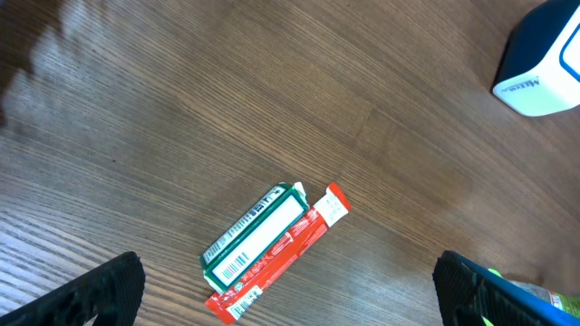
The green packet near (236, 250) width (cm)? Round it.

3 centimetres wide.

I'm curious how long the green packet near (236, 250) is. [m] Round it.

I'd guess 0.10 metres.

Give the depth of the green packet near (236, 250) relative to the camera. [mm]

Close to 221 millimetres.

